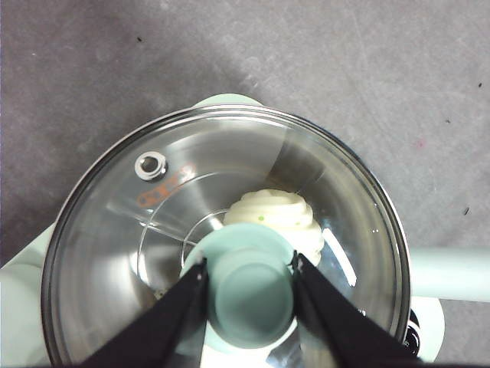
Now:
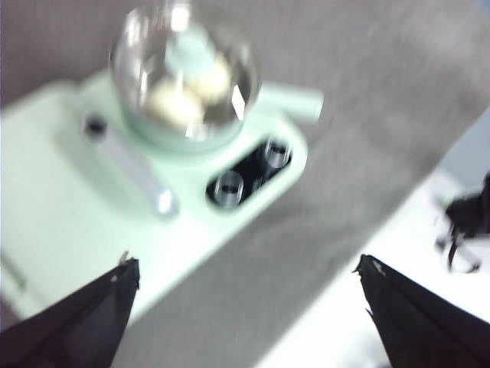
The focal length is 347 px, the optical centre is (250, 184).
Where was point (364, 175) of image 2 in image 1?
out of view
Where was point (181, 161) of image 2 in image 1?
out of view
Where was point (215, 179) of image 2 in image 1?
out of view
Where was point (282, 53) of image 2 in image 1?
[382, 96]
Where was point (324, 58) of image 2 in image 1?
[454, 97]
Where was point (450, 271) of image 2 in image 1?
out of view
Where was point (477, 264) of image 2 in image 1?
out of view
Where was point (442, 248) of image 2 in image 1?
out of view
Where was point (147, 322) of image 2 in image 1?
out of view
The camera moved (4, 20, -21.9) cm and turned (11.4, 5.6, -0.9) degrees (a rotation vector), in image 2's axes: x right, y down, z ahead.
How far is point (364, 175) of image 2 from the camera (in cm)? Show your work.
In image 1: out of view, so can't triangulate
Depth ≈ 53.9 cm
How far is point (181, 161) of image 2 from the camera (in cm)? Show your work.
In image 1: out of view, so can't triangulate
Depth ≈ 41.8 cm
